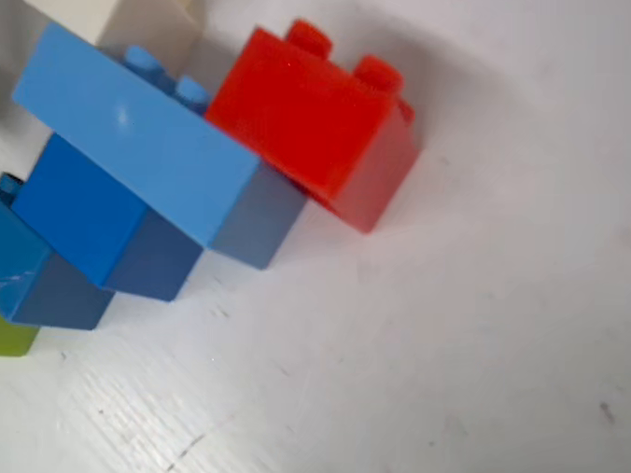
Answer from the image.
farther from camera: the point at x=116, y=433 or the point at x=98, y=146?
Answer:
point at x=116, y=433
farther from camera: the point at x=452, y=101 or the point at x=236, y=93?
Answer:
point at x=452, y=101
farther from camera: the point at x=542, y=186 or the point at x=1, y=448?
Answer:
point at x=1, y=448
